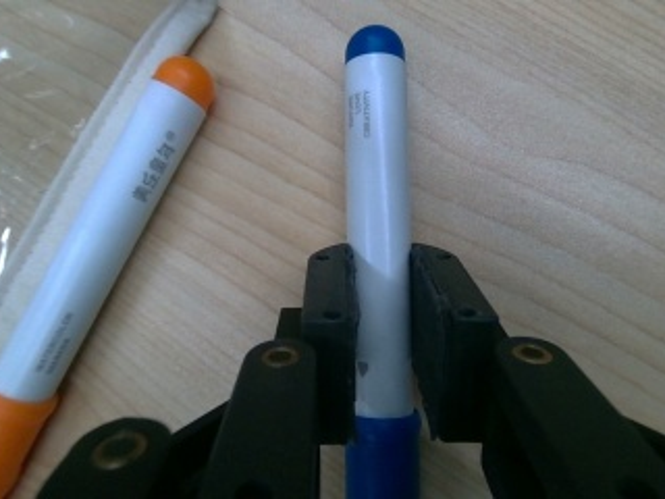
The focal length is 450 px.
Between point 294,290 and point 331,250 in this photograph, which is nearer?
point 331,250

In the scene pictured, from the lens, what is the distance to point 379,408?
0.276ft

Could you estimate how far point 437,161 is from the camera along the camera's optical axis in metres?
0.116

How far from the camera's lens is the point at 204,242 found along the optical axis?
11.9 centimetres

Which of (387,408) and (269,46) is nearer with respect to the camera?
(387,408)

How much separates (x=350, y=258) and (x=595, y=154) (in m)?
0.073

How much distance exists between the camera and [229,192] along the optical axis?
120 mm

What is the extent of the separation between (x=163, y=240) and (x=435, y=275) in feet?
0.246

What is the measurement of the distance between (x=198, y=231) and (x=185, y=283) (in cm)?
1.4

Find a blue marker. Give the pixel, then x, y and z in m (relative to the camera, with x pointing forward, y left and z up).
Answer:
(377, 198), at (0.088, -0.009, 0.010)

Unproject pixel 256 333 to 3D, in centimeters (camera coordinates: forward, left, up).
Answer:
(11.5, 1.9, -2.1)

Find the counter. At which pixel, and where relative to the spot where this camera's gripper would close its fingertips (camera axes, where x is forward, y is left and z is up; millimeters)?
[612, 156], offset (1, -60, 30)

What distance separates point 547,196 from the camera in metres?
0.113

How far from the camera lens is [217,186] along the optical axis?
120 millimetres

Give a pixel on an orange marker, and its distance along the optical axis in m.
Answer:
(98, 231), 0.106 m

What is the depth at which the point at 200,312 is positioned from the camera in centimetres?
11.7

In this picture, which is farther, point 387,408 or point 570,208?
point 570,208

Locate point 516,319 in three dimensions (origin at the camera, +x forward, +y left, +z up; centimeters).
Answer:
(11.1, -4.6, -1.7)

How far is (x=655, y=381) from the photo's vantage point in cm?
10.7

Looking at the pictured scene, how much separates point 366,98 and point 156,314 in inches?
2.97
